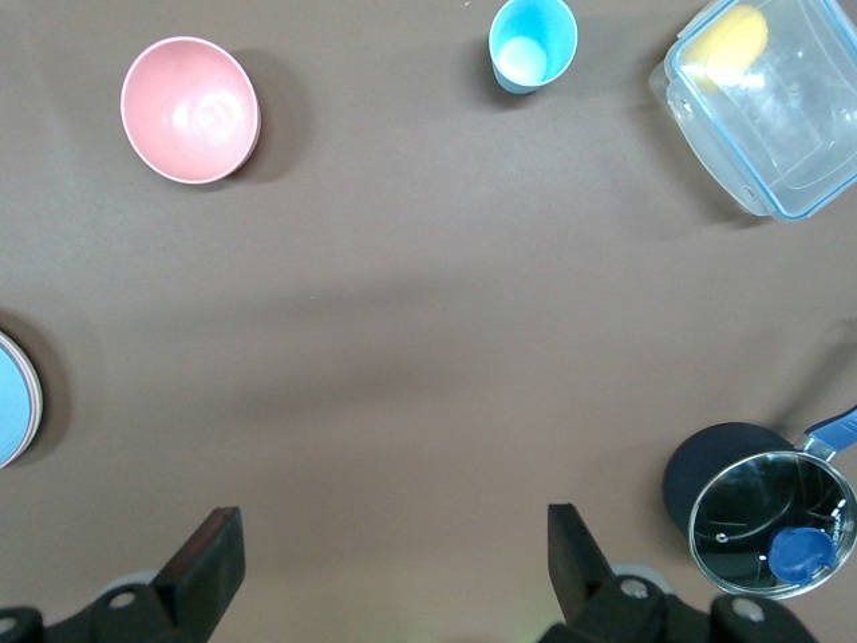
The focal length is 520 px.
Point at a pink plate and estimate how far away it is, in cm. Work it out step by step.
Position in the image: (189, 97)
Opposite edges: (190, 38), (190, 182)
Size in pixels = 182 − 38 = 144 px
Real size ≈ 13.8 cm
Depth = focal length × real size / size in pixels = 520 × 13.8 / 144 = 49.8 cm
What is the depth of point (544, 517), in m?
0.632
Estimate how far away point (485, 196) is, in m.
0.557
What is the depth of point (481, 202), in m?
0.558
